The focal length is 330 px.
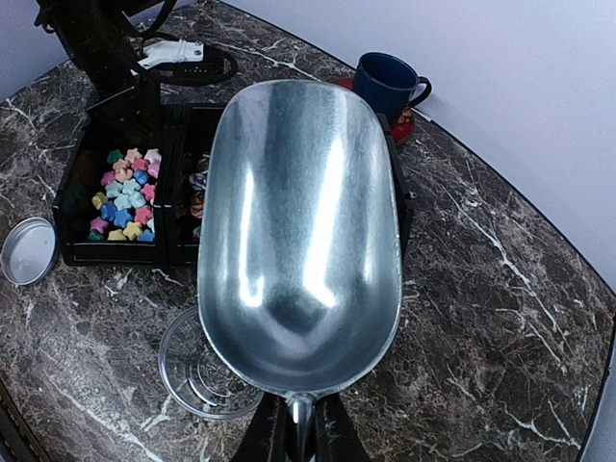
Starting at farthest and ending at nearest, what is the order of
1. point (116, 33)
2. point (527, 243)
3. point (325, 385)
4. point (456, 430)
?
point (527, 243), point (456, 430), point (116, 33), point (325, 385)

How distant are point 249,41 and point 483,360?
64.4 cm

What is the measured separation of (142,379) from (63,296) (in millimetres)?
132

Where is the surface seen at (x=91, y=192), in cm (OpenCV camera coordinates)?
(-23.5, -4.4, 32.2)

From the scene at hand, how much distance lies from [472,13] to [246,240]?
1.617 feet

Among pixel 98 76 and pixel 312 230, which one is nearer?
pixel 312 230

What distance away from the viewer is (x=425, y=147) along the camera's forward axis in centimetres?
47.9

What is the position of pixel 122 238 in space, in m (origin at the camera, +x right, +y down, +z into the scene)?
(-0.187, 0.007, 0.316)

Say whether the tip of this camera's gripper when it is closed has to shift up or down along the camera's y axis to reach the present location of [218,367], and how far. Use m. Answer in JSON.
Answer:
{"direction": "down", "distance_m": 0.079}

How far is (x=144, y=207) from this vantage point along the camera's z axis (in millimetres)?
341

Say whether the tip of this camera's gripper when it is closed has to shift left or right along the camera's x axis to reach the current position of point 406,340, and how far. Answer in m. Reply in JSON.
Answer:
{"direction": "right", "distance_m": 0.117}

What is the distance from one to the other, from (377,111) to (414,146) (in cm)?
8.7

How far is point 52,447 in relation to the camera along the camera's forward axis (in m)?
0.218

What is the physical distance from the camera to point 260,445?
61 millimetres

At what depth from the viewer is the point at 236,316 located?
9.9 cm

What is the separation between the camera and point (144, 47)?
273 millimetres

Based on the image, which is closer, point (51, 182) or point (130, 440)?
point (130, 440)

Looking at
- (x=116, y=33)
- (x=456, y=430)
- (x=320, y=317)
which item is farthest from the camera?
(x=456, y=430)

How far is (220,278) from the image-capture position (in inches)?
3.92

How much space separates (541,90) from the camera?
1.195 feet

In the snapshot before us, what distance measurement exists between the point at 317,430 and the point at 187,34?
2.260 ft

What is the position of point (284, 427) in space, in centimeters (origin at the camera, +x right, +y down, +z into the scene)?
(-0.3, 4.6, 6.8)

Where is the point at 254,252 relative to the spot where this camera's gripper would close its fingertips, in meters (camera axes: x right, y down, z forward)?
(-0.015, -0.045, 0.015)

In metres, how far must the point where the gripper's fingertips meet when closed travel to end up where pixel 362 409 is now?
0.244

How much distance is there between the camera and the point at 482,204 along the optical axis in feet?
1.456
